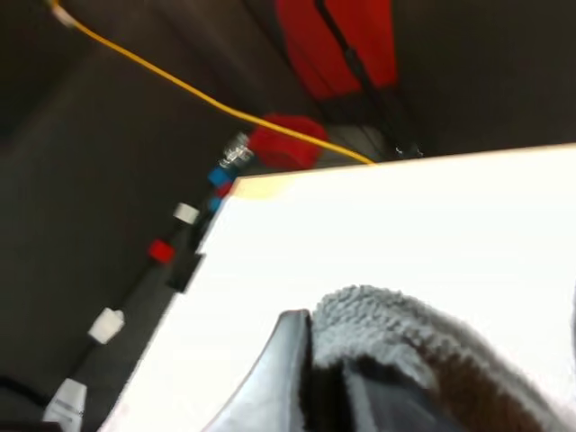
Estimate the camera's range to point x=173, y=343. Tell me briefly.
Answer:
Its depth is about 0.76 metres.
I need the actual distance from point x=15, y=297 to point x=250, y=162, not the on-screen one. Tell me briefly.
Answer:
The distance is about 0.61 metres.
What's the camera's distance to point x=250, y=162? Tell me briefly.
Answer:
Somewhere near 1.38 metres.
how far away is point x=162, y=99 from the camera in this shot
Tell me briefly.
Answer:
Roughly 1.29 metres from the viewpoint.
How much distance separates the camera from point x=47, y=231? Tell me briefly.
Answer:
Somewhere near 1.17 metres.
